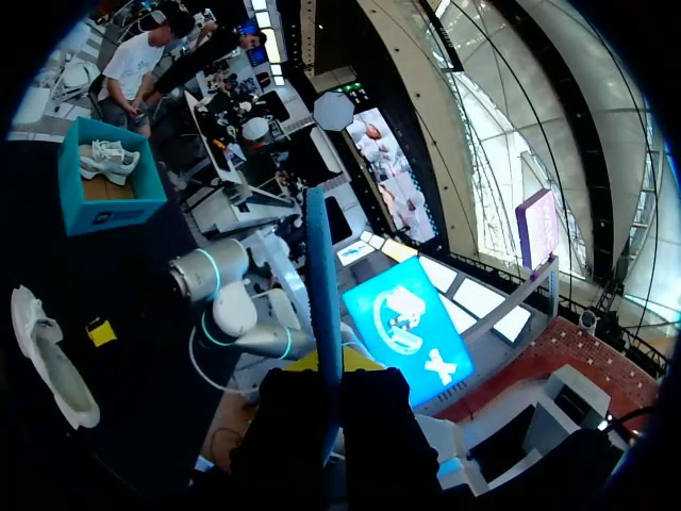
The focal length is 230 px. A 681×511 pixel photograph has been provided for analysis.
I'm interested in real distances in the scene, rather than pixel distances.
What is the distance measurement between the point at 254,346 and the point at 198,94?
304.8cm

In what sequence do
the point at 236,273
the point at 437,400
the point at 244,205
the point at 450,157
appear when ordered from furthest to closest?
the point at 450,157 → the point at 244,205 → the point at 437,400 → the point at 236,273

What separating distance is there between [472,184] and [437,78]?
10.002ft

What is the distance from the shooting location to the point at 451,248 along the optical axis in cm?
622.9

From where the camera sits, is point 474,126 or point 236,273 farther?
point 474,126

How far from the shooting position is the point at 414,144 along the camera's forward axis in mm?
5552

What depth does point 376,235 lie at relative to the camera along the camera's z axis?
6931 millimetres

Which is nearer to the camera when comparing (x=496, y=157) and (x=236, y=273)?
(x=236, y=273)

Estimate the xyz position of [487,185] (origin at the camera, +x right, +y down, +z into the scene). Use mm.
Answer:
(3748, -1882, 4536)

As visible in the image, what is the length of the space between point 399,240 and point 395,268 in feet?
17.198

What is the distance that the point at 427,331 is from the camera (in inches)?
58.27

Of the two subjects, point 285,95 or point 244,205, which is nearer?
point 244,205

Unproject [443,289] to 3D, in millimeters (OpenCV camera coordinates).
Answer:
(1873, 508, 3720)

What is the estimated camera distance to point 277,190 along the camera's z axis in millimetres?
5926

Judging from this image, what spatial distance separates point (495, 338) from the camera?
2223mm

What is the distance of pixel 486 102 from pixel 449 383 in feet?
18.605

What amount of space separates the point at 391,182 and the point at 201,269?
6696 millimetres

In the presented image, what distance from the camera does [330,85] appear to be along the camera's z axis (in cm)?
554.7

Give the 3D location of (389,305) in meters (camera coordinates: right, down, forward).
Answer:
(0.372, 0.321, 1.585)

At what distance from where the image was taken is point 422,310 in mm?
1524

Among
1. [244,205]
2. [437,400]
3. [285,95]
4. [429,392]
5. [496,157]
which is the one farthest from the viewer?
[285,95]

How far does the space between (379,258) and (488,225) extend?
128.96 inches

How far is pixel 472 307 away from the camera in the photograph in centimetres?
288.5
